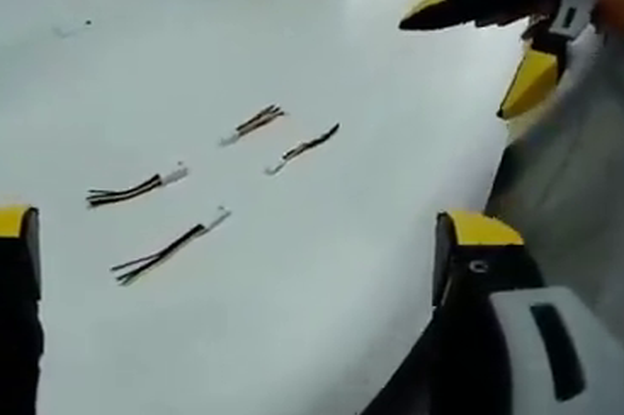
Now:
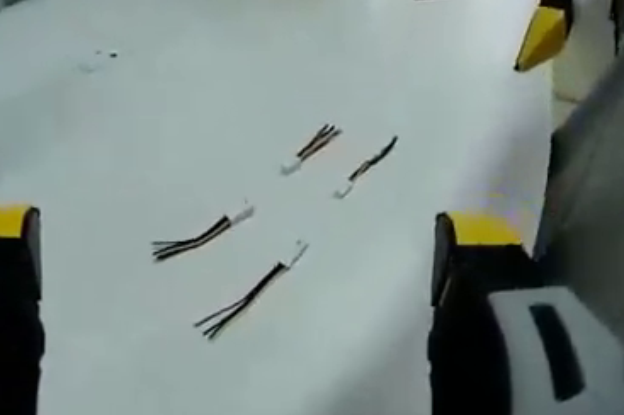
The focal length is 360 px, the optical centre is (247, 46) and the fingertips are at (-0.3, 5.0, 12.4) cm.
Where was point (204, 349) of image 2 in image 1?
[116, 293]
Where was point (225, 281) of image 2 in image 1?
[146, 234]
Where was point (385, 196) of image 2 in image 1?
[317, 179]
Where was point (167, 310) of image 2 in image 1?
[91, 254]
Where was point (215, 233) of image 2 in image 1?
[145, 189]
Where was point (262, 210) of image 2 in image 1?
[194, 174]
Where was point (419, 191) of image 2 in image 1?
[354, 180]
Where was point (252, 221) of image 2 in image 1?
[182, 183]
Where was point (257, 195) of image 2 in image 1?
[192, 160]
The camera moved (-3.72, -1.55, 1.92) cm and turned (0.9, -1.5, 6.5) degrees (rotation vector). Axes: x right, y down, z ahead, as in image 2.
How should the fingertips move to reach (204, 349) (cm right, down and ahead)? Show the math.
Same point in image 1: (116, 293)
Lens distortion: too large to triangulate
Depth by eye ≈ 16.9 cm
Right of the camera ≈ -2.7 cm
Down from the camera ≈ 19.5 cm
From the fingertips = (right, down, depth) - fingertips = (-2.7, 19.5, 16.9) - (-0.3, 5.0, 12.4) = (-2.4, 14.5, 4.5) cm
Is that point where the fingertips would close? no
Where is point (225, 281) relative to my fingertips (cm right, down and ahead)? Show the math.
Same point in image 1: (146, 234)
Lens distortion: too large to triangulate
Depth by eye ≈ 21.8 cm
Right of the camera ≈ -1.6 cm
Down from the camera ≈ 16.8 cm
From the fingertips = (right, down, depth) - fingertips = (-1.6, 16.8, 21.8) - (-0.3, 5.0, 12.4) = (-1.3, 11.8, 9.4) cm
Is that point where the fingertips would close? no
